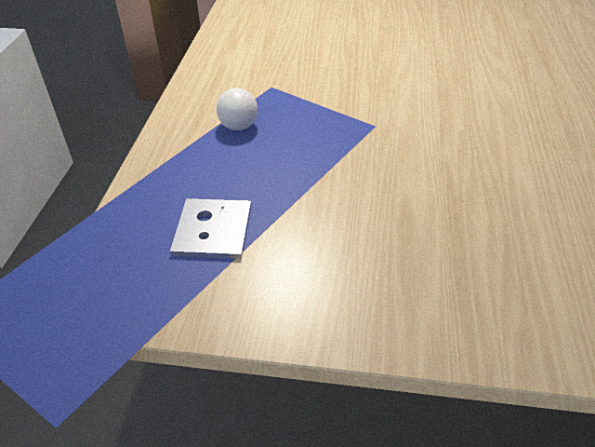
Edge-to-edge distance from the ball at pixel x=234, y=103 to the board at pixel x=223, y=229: 159 mm
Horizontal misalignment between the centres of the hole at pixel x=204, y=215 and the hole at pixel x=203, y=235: 38 mm
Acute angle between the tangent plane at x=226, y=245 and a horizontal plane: 0 degrees
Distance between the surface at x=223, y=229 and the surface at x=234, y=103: 233 mm
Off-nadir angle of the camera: 46 degrees
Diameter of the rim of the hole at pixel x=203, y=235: 14 mm
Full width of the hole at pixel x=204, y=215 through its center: 21 mm
